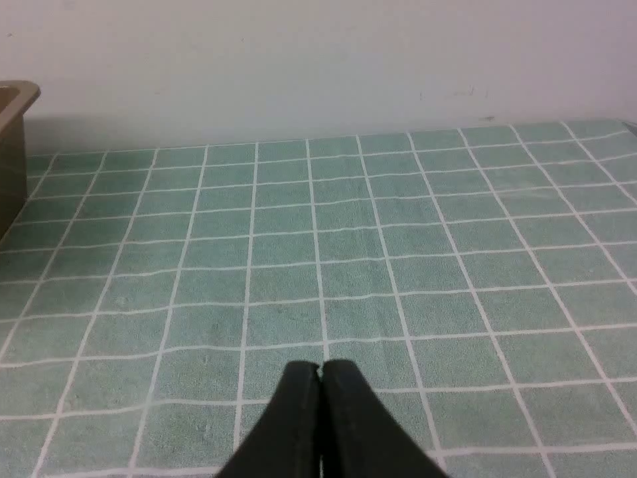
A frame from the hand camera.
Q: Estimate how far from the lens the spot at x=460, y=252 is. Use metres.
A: 0.411 metres.
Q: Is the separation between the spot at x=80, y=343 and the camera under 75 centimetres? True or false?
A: True.
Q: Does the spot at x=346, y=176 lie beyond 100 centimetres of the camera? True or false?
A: False.
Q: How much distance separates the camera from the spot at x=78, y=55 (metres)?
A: 0.535 metres.
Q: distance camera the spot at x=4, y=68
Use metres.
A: 0.539 metres.
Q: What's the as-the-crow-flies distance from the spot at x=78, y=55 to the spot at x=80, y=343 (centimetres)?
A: 30.2 centimetres.
